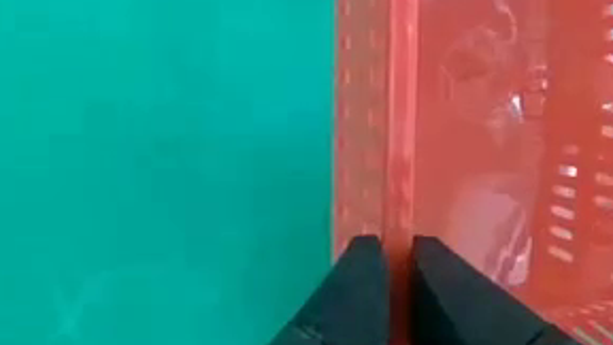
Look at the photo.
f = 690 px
Question: Tell me the distance from the camera to the spot at pixel (156, 220). Round it.
Answer: Around 9 in.

Question: Work out which of the spot at pixel (358, 273) and the spot at pixel (477, 28) is closer to the camera.
Answer: The spot at pixel (358, 273).

Question: What's the length of the vector from the spot at pixel (158, 18) to the spot at pixel (477, 28)? Round it.
Answer: Around 6 in.

